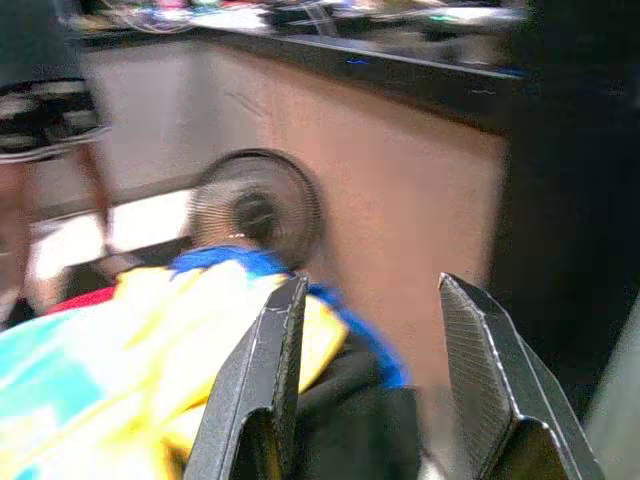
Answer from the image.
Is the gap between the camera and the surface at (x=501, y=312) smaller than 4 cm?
No
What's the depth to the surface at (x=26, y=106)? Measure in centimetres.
115.0 cm
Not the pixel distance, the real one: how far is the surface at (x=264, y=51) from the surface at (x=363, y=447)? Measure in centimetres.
107.0 cm
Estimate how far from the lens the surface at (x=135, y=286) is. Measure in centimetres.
35.2 cm
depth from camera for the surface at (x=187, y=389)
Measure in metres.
0.192 m
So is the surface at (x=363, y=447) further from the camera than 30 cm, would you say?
No
